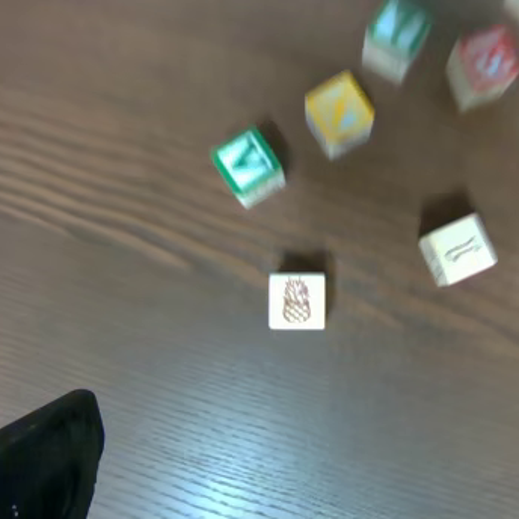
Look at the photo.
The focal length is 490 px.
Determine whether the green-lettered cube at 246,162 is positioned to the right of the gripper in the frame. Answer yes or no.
No
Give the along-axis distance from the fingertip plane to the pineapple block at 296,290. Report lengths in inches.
Approximately 6.3 inches.
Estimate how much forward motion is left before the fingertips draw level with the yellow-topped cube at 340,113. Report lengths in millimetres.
Around 213 millimetres to go.
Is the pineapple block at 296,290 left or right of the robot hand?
Left, no doubt.
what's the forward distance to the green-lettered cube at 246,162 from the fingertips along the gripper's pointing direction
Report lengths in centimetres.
Around 19.7 centimetres forward.
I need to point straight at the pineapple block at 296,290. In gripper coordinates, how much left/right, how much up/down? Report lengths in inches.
It's 0.7 inches left and 2.6 inches down in the gripper's frame.
